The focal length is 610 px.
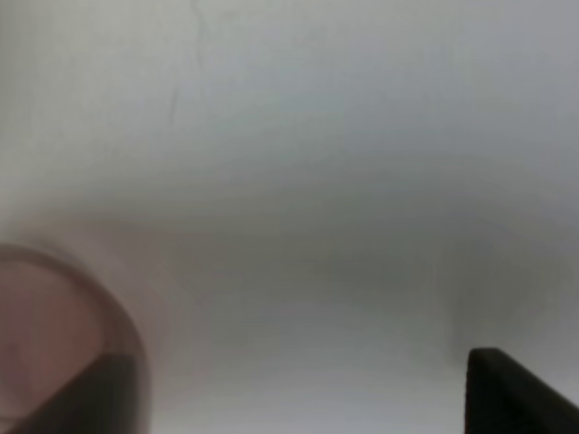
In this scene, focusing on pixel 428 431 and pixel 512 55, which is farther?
pixel 428 431

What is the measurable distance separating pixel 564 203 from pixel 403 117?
0.113 ft

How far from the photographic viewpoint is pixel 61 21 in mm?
116

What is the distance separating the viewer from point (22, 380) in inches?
5.09

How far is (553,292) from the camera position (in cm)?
12.3

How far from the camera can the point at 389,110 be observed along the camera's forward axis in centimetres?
11.6

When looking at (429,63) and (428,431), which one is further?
(428,431)

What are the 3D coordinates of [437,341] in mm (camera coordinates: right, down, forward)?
(31, 26, 129)

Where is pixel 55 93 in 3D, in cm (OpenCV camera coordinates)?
(-4.6, -2.4, 12.0)

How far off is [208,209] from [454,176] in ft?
0.160

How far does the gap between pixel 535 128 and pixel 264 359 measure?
72mm

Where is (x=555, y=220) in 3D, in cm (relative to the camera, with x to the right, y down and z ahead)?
(5.1, 0.1, 11.9)

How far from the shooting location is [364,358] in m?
0.132

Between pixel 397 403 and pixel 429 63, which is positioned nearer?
pixel 429 63

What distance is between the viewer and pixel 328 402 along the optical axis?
136 mm

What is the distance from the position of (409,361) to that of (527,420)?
4.0 cm

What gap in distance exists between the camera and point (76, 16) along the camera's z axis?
116mm

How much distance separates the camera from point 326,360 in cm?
13.3

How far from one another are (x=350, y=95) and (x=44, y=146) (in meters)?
0.062

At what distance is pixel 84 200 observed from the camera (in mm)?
127

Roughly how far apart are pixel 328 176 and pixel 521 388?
5.1 cm
